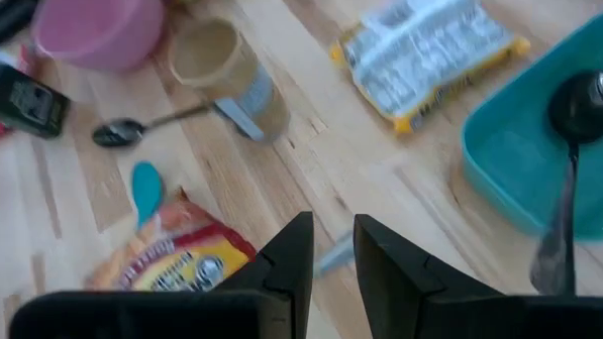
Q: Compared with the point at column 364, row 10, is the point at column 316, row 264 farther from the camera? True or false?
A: false
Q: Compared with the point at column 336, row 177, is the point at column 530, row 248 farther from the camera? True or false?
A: false
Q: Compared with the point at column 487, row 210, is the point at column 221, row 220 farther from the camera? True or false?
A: true
